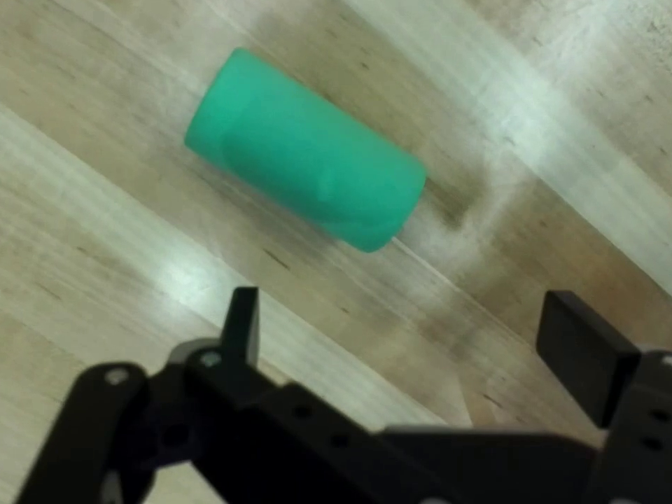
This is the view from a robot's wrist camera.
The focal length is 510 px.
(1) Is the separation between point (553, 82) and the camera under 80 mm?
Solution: nope
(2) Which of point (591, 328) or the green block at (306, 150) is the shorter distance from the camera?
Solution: Point (591, 328) is in front.
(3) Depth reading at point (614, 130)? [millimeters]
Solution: Estimated at 197 mm.
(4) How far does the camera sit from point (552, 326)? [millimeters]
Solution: I'd estimate 157 mm.
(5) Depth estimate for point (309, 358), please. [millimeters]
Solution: Somewhere near 230 mm.
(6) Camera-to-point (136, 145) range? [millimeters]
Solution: Depth: 193 mm.
